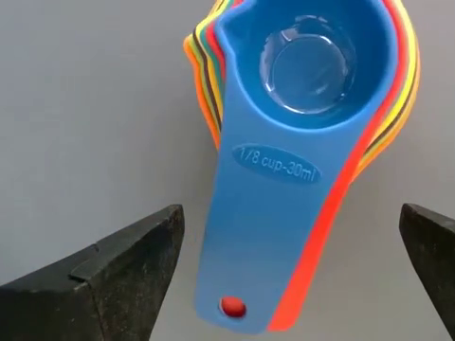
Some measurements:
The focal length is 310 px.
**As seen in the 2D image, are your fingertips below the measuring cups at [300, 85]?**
yes

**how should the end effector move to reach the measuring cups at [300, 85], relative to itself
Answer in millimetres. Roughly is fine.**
left by 1 millimeter, then up by 45 millimeters, then forward by 23 millimeters

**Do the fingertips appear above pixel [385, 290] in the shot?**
yes

